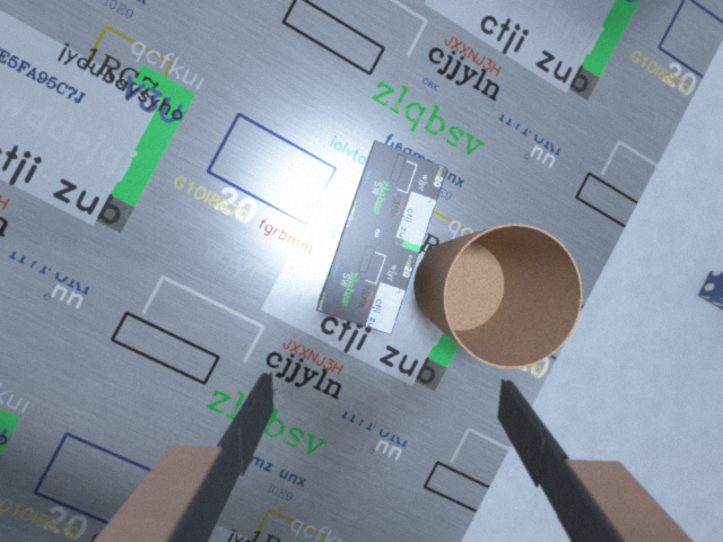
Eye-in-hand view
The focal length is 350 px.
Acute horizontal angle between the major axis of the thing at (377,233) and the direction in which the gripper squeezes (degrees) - 72°
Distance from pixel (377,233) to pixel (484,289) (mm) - 132 millimetres
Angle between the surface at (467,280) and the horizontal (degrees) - 0°
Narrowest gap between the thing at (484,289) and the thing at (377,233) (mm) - 15 millimetres
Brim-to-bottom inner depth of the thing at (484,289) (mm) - 93 millimetres
